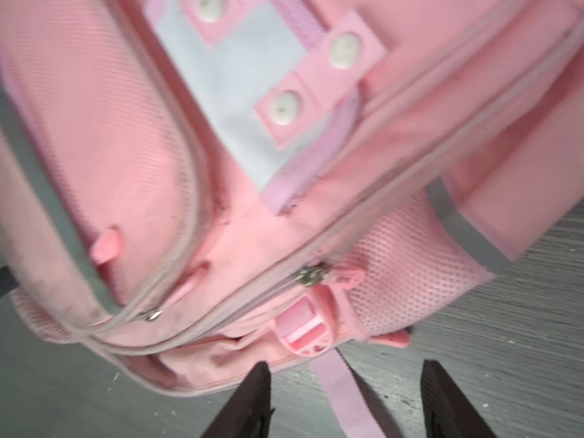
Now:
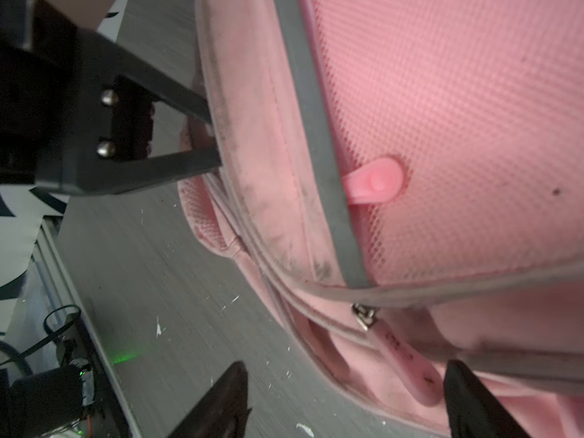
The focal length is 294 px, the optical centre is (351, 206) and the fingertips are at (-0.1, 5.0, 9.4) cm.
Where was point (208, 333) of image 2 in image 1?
[104, 420]
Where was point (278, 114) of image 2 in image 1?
[43, 225]
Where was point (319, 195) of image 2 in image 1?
[77, 267]
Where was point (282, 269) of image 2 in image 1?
[81, 325]
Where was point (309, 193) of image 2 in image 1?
[72, 269]
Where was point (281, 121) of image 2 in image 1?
[46, 229]
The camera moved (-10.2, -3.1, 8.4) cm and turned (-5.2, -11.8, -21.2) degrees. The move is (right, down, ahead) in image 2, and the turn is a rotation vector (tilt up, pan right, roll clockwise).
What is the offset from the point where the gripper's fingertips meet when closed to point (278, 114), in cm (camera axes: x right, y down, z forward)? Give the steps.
Match in image 1: (43, 225)
Lens distortion: small
With the camera's turn undone = (43, 225) rotated by (5.2, 11.8, 21.2) degrees = (160, 112)
Parallax in x = 160 − 278 = -118 px
Pixels from centre = 160 − 351 = -191 px
Depth = (focal length × move right − pixels from centre × move ahead) / parallax = (294 × (-10.2) − (-191) × 8.4) / (-118) = (-2998.8 − (-1604.4)) / (-118) = -1394.4 / (-118) = 11.8 cm
Right of the camera ≈ -3.0 cm
Down from the camera ≈ -3.5 cm
From the fingertips = (right, down, depth) − fingertips = (-3.0, -3.5, 11.8) − (-0.1, 5.0, 9.4) = (-2.9, -8.5, 2.4) cm
Is that point where the fingertips would close? no
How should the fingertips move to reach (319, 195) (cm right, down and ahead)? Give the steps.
Match in image 1: (77, 267)
Lens distortion: small
With the camera's turn undone = (77, 267) rotated by (5.2, 11.8, 21.2) degrees = (174, 156)
Parallax in x = 174 − 319 = -145 px
Pixels from centre = 174 − 351 = -177 px
Depth = (focal length × move right − pixels from centre × move ahead) / parallax = (294 × (-10.2) − (-177) × 8.4) / (-145) = (-2998.8 − (-1486.8)) / (-145) = -1512 / (-145) = 10.4 cm
Right of the camera = (x − centre x) × depth / focal length = (319 − 351) × 10.4 / 294 = -1.1 cm
Down from the camera = (y − centre y) × depth / focal length = (195 − 206) × 10.4 / 294 = -0.4 cm
From the fingertips = (right, down, depth) − fingertips = (-1.1, -0.4, 10.4) − (-0.1, 5.0, 9.4) = (-1.0, -5.4, 1.0) cm
Is that point where the fingertips would close? no
